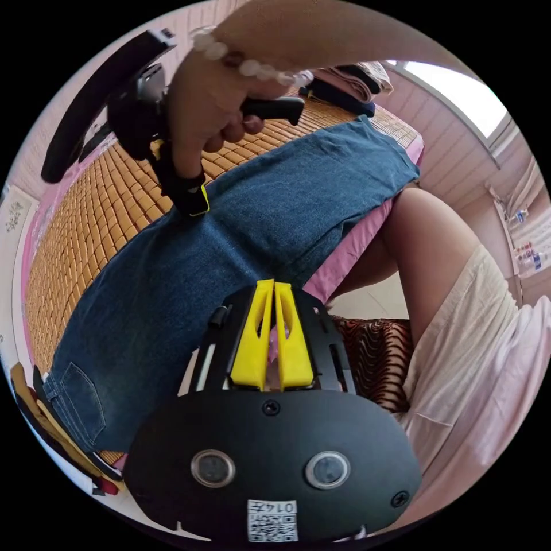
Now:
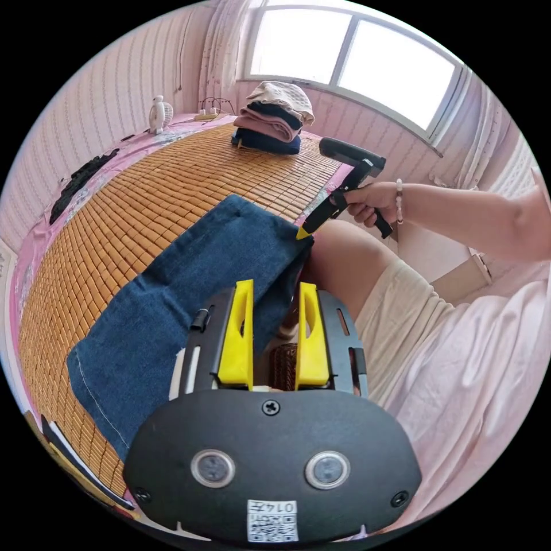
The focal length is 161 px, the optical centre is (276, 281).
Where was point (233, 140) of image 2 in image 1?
[302, 90]
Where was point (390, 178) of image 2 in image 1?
[447, 172]
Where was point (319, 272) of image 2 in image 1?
[403, 236]
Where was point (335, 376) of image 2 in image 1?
on the gripper
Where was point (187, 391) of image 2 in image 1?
on the gripper
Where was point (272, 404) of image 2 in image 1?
on the gripper
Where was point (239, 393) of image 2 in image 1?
on the gripper
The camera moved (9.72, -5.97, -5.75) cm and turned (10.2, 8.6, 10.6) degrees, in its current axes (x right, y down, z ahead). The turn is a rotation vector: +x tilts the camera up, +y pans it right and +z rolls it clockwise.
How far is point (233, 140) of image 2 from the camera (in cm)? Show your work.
Same point in image 1: (302, 90)
Lens distortion: too large to triangulate
Estimated depth ≈ 55.2 cm
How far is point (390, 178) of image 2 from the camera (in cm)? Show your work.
Same point in image 1: (447, 172)
Lens distortion: too large to triangulate
Estimated depth ≈ 118.9 cm
